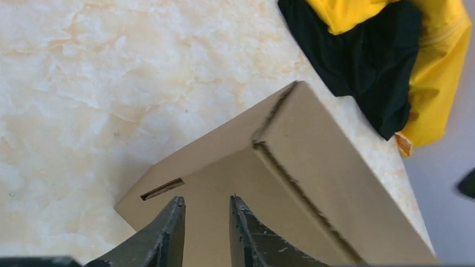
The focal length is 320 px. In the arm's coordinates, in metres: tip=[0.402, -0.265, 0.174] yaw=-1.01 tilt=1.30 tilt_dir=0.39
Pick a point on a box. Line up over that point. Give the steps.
Box: at (279, 159)
Where the gripper would land: (112, 243)
Error right in the image ~ 0.016 m
Error up in the image ~ 0.014 m
Image right, in the arm's axes = (cos(yaw), sin(yaw)) = (cos(-1.01), sin(-1.01)) = (0.532, -0.847)
Image up, in the arm's axes = (-sin(yaw), cos(yaw)) = (0.847, 0.532)
Move = error right * image right + error up * image up = 0.016 * (0.532, -0.847) + 0.014 * (0.847, 0.532) = (0.020, -0.006) m
Target = tip + move = (0.402, -0.265) + (0.020, -0.006) = (0.422, -0.271) m
Distance to move = sqrt(0.020**2 + (-0.006)**2) = 0.021 m
Lined up before moving (within 0.02 m)? 0.021 >= 0.02, so no
